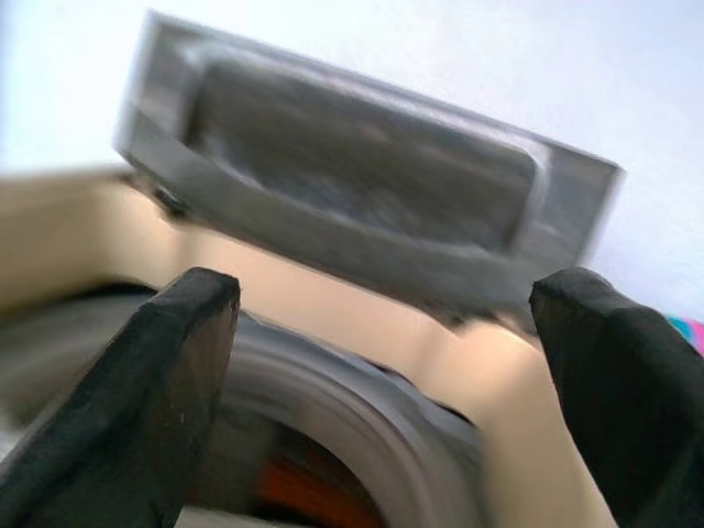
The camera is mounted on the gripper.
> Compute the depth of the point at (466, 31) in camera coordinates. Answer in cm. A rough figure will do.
45
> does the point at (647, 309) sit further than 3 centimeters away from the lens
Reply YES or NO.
YES
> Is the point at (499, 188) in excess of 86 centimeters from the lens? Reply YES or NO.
NO
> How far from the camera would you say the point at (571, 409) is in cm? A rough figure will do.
8
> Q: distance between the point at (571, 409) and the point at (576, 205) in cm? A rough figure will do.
29
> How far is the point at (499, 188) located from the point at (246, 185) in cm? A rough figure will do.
22
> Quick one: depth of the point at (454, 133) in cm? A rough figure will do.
36
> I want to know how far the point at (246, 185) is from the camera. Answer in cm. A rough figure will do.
40
